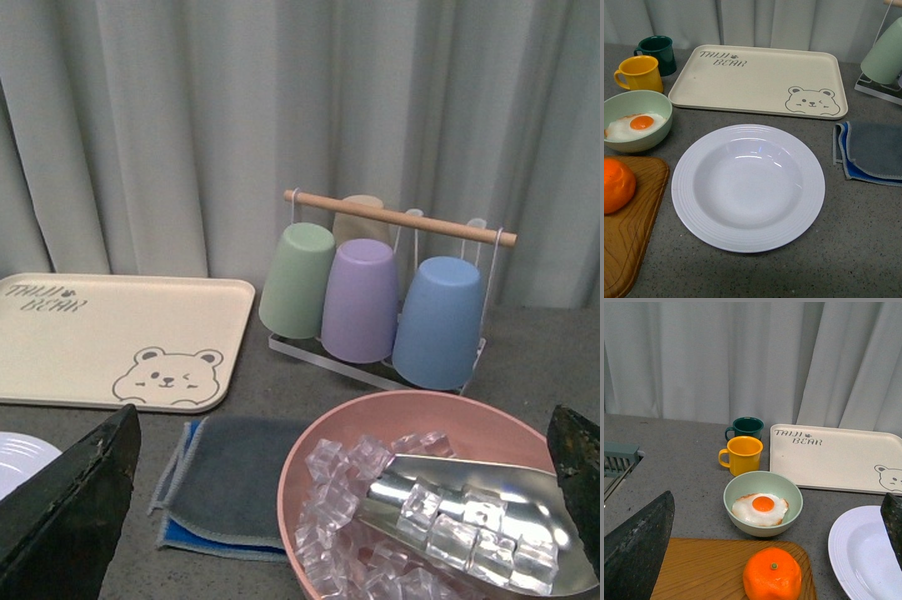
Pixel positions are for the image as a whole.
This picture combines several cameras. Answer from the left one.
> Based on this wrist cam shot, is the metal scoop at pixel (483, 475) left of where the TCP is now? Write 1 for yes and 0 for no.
0
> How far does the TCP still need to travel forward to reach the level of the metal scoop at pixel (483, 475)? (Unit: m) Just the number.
0.147
